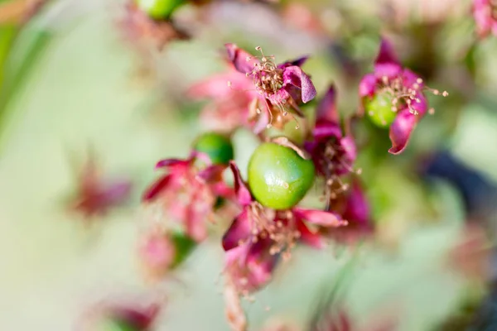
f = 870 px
For a two-finger grasp, how wide is the flower at (267, 236), in centimetres? 1.4 cm
Please report the distance between the lens and the flower at (267, 236). Give it in centimetres. 10.1 cm
